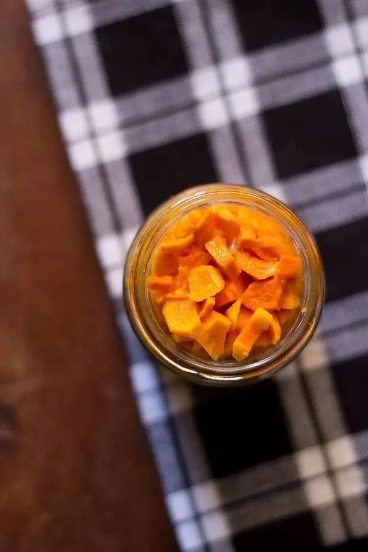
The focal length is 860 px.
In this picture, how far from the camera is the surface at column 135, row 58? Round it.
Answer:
That's 36 cm.
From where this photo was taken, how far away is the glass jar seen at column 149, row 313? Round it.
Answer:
32 cm, roughly.
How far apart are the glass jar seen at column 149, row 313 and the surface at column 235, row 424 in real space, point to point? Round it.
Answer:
I'd say 7 cm.
